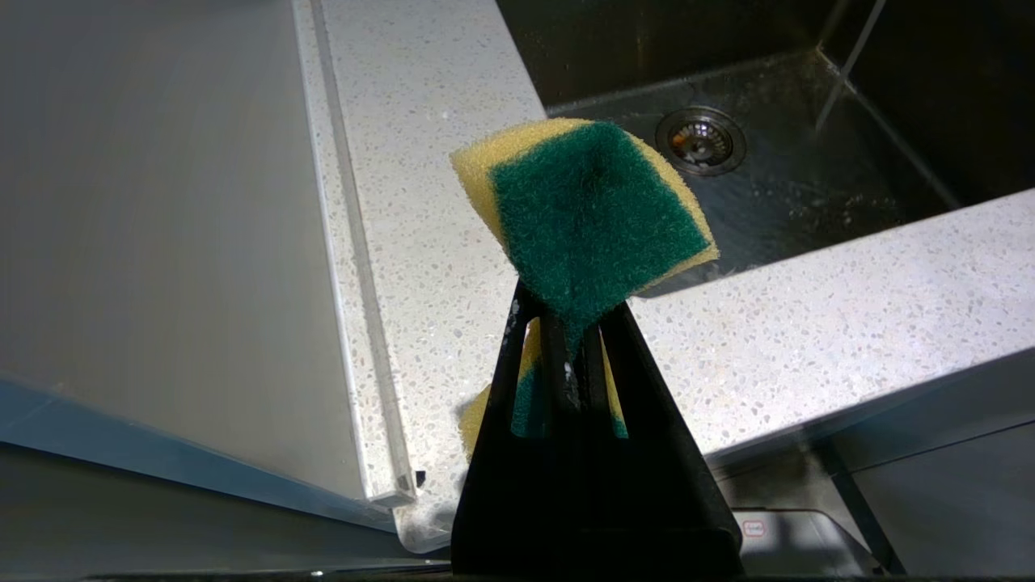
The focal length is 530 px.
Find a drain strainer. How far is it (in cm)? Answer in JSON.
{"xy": [699, 136], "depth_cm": 69.7}
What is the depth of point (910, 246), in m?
0.30
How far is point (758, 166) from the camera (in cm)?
67.7
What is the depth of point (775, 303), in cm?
28.9
